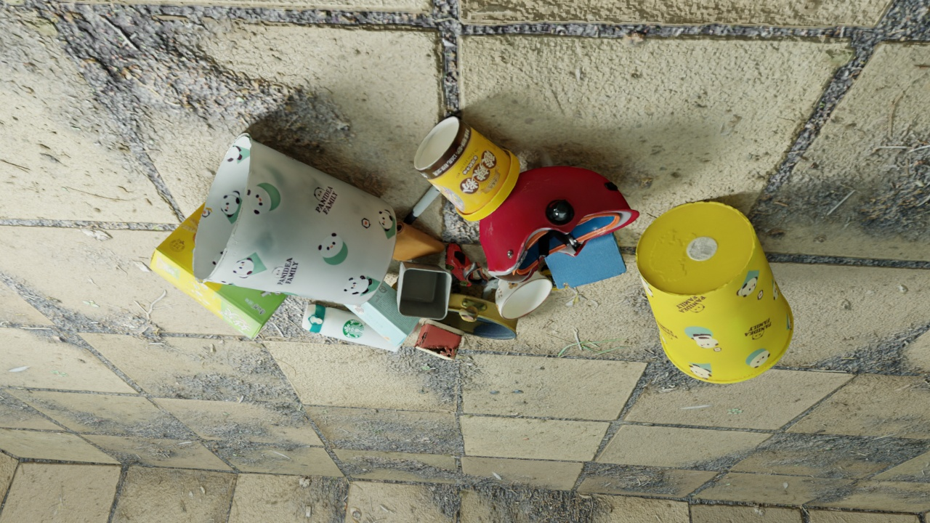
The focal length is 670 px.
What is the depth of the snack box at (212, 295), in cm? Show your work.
Opposite edges: (171, 232), (264, 324)
True size across the view ≈ 22.2 cm
Size in pixels = √((264 − 171)² + (324 − 232)²) = 131 px
Depth = focal length × true size ÷ size in pixels = 670 × 22.2 ÷ 131 = 113.5 cm
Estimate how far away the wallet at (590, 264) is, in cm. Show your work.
Opposite edges: (551, 276), (621, 253)
True size across the view ≈ 13.3 cm
Size in pixels = √((621 − 551)² + (276 − 253)²) = 74 px
Depth = focal length × true size ÷ size in pixels = 670 × 13.3 ÷ 74 = 120.4 cm
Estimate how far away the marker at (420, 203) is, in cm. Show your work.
Opposite edges: (436, 188), (407, 224)
True size across the view ≈ 7.7 cm
Size in pixels = √((436 − 407)² + (224 − 188)²) = 46 px
Depth = focal length × true size ÷ size in pixels = 670 × 7.7 ÷ 46 = 112.2 cm
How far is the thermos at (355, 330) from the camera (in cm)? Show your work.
Opposite edges: (302, 324), (398, 347)
True size across the view ≈ 22.3 cm
Size in pixels = √((398 − 302)² + (347 − 324)²) = 99 px
Depth = focal length × true size ÷ size in pixels = 670 × 22.3 ÷ 99 = 150.9 cm
